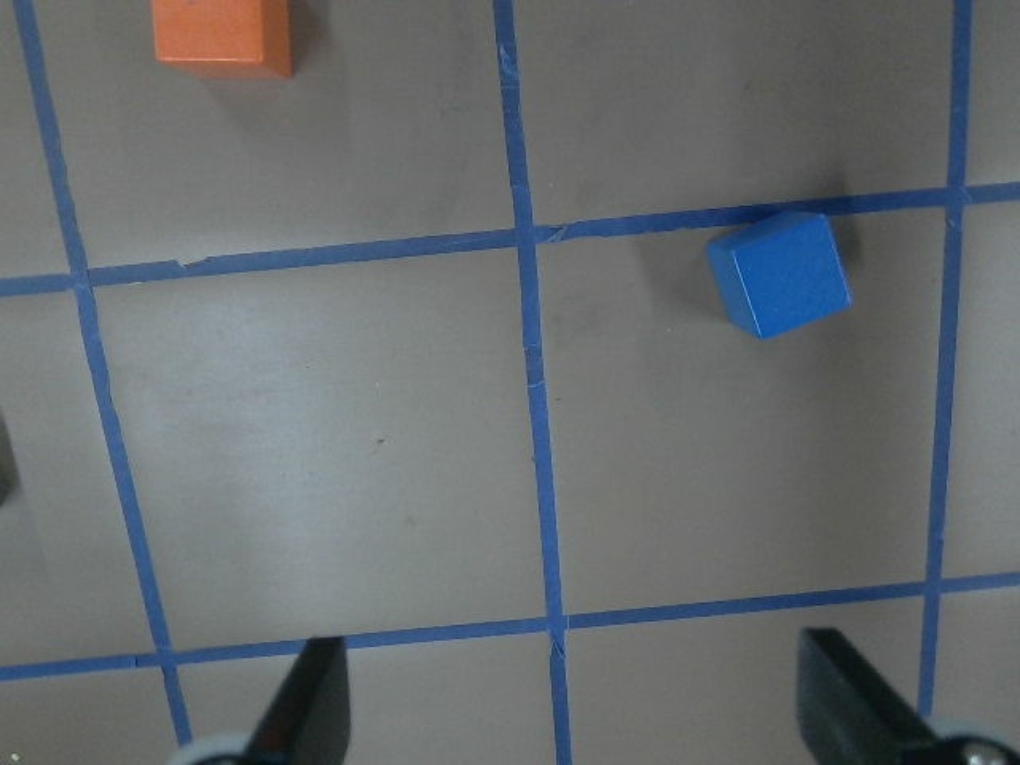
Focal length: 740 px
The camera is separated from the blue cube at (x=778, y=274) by thirty-six centimetres.
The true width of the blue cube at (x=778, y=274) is six centimetres.
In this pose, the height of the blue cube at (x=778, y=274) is five centimetres.
